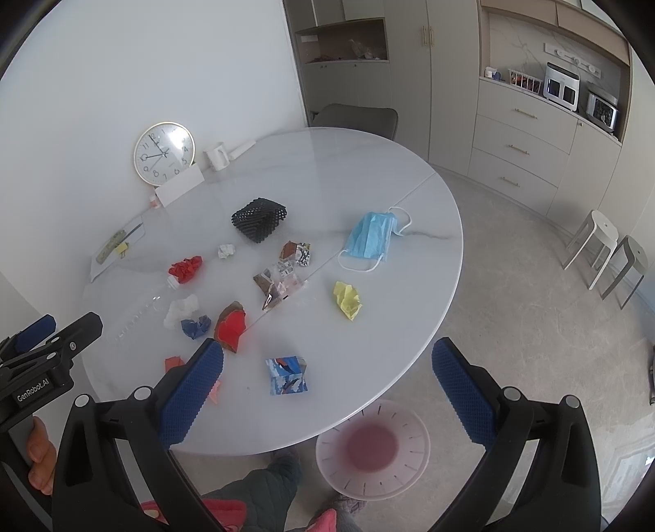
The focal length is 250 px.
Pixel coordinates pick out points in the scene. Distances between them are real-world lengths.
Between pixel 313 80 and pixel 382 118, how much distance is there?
2062mm

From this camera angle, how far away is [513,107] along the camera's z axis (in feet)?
3.669

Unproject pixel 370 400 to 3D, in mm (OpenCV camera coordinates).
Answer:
(62, 185, 320)

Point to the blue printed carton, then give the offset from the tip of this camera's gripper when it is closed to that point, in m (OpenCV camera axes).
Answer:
(287, 374), offset (-0.056, 0.113, 0.206)

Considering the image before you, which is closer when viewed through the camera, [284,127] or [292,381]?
[292,381]

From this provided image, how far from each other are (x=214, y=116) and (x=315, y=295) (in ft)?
2.947

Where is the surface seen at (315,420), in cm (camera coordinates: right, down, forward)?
(-1.7, 21.2, 31.1)

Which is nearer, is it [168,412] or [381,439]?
[168,412]

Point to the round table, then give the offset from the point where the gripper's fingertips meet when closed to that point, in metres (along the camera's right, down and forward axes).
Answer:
(409, 204), offset (0.199, -0.195, 0.448)

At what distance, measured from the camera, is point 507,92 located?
1068mm

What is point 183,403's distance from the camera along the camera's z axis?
0.071 metres

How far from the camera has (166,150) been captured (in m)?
0.731

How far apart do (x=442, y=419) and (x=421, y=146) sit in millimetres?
2112

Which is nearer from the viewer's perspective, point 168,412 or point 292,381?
point 168,412

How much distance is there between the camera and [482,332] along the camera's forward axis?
1061 millimetres

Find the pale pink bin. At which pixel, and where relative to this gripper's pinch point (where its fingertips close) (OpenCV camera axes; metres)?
(372,444), offset (0.130, 0.467, 0.464)

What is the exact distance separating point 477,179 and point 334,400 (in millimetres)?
2144

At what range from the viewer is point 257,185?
739 mm

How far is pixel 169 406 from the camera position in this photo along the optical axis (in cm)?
6.2

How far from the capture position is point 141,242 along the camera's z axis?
66.6 centimetres
